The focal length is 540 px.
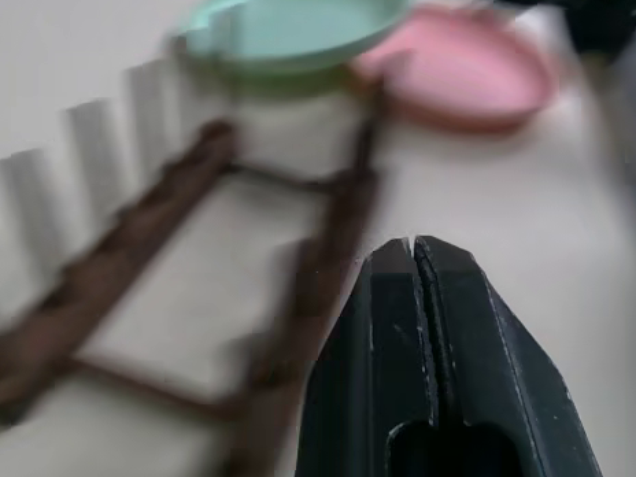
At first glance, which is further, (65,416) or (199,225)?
(199,225)

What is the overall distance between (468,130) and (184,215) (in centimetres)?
22.2

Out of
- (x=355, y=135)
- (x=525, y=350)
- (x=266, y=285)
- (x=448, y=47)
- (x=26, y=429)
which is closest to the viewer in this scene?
(x=525, y=350)

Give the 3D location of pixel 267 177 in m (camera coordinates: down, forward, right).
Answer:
(-0.038, 0.338, -0.031)

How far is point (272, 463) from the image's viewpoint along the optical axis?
0.725ft

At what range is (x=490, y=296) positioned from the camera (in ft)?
0.241

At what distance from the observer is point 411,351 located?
2.57 inches

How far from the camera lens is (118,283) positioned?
0.878 ft

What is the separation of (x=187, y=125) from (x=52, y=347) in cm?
18.1

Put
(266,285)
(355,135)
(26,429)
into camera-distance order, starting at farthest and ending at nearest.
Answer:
(355,135) > (266,285) > (26,429)

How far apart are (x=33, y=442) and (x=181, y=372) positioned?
0.059 m

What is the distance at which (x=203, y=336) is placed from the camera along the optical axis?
0.845 ft

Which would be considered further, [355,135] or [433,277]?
[355,135]

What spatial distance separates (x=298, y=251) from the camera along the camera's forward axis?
0.980 ft

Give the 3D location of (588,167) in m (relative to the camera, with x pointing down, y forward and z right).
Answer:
(-0.053, 0.390, 0.205)

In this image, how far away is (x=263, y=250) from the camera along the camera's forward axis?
0.299 meters

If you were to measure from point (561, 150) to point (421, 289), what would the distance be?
0.378m

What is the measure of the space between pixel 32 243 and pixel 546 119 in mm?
381

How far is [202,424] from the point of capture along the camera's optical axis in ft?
0.754

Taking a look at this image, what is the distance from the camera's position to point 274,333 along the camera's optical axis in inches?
10.22

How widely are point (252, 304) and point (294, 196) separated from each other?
84mm

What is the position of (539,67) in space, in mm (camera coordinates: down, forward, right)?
(-152, 457, 197)

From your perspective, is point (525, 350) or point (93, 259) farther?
point (93, 259)
